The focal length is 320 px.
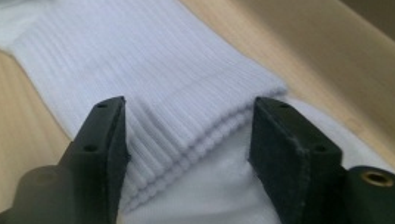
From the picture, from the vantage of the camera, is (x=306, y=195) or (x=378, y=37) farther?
(x=378, y=37)

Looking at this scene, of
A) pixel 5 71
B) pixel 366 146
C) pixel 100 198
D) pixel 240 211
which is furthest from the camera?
pixel 5 71

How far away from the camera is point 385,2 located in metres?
0.12

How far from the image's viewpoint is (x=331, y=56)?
130mm

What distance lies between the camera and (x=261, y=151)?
0.288ft

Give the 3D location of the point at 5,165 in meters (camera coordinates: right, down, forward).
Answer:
(-0.074, 0.021, 0.116)

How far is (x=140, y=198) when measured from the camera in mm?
90

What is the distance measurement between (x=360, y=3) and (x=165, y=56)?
7.9 cm

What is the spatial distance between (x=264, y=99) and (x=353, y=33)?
6.6 centimetres

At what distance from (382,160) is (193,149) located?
65 millimetres

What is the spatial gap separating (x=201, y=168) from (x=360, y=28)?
0.09 m

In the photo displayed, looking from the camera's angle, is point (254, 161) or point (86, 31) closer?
point (254, 161)

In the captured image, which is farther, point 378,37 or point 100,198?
point 378,37

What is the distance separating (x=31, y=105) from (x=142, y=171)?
2.62 inches

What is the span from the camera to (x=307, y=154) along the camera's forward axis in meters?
0.07

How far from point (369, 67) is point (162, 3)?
0.09 meters

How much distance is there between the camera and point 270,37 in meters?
0.14

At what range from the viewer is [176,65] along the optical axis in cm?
11.3

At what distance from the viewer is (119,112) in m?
0.09

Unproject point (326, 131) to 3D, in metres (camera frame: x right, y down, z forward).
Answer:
(0.044, 0.007, 0.117)

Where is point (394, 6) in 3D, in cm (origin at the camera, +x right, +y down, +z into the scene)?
(6.8, -3.7, 11.8)

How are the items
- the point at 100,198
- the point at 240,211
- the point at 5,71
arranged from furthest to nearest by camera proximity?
the point at 5,71 > the point at 240,211 > the point at 100,198

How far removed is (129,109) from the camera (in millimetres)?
102
